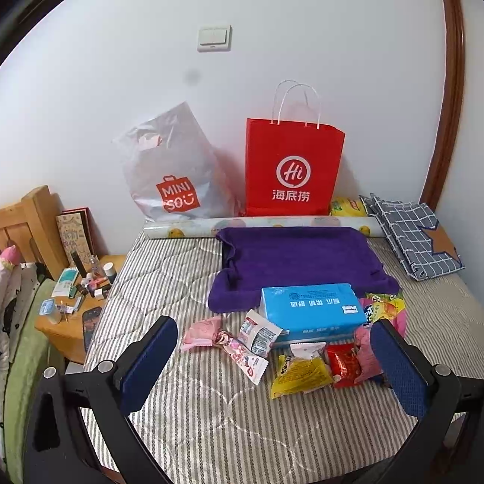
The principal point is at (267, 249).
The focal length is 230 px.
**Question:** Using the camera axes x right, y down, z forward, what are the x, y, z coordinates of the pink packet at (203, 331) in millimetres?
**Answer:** -103, 116, 314

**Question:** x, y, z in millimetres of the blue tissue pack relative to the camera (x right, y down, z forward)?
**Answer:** 81, 89, 326

